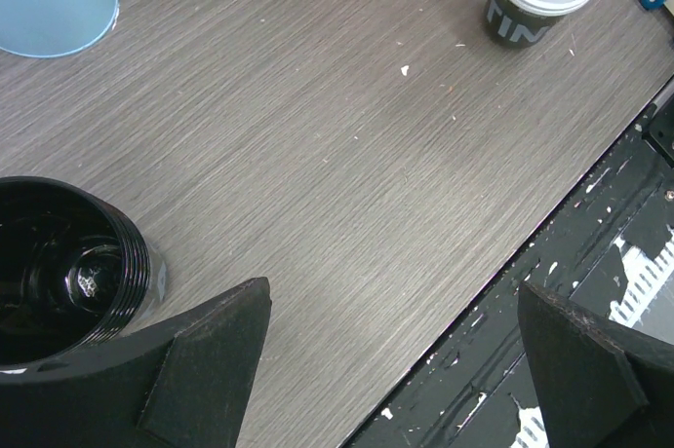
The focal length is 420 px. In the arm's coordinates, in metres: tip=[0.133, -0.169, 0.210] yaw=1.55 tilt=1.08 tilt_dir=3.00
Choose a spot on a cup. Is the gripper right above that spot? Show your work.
Cup: pixel (76, 272)
Going straight down, the gripper lands at: (340, 304)
Gap right in the image ≈ -0.176 m
Gap up in the image ≈ 0.016 m
Image right, in the arm's axes = (cos(yaw), sin(yaw)) = (cos(1.55), sin(1.55)) = (0.021, 1.000)
Image up, in the arm's axes = (-sin(yaw), cos(yaw)) = (-1.000, 0.021)
Move = gap right × image right + gap up × image up = -0.176 × (0.021, 1.000) + 0.016 × (-1.000, 0.021) = (-0.020, -0.176) m
New position = tip + move = (0.133, -0.169) + (-0.020, -0.176) = (0.113, -0.345) m
Length of the move = √((-0.020)² + (-0.176)²) = 0.177 m
Lined up (within 0.02 m)? 0.177 ≥ 0.02, so no
